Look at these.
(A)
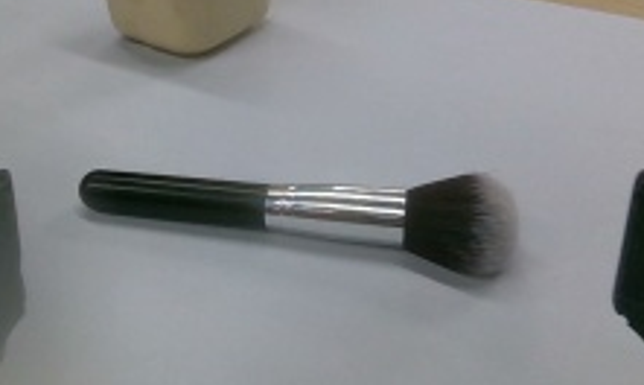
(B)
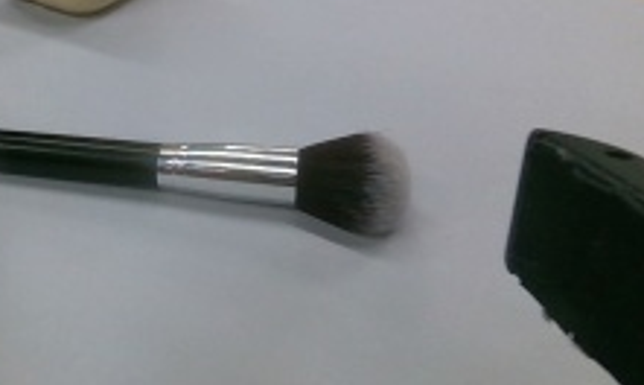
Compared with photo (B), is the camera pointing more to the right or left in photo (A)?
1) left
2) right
1) left
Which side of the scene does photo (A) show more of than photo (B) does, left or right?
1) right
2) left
2) left
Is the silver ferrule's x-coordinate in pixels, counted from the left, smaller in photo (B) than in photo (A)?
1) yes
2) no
1) yes
